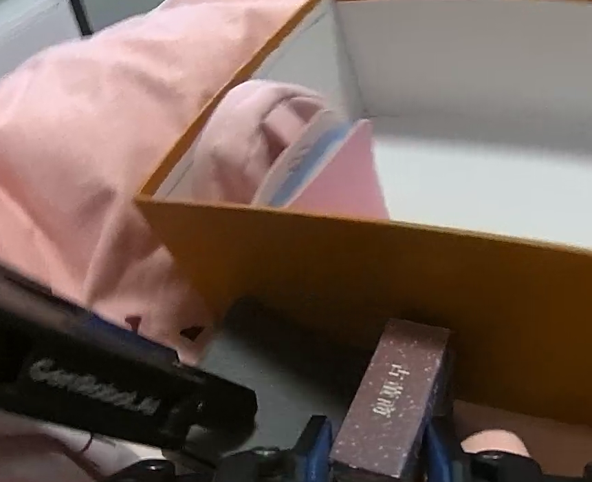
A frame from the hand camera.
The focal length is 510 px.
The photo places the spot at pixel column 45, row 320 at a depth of 9.1 cm.
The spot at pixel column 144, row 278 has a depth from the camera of 26.3 cm.
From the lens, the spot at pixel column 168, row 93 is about 27.9 cm away.
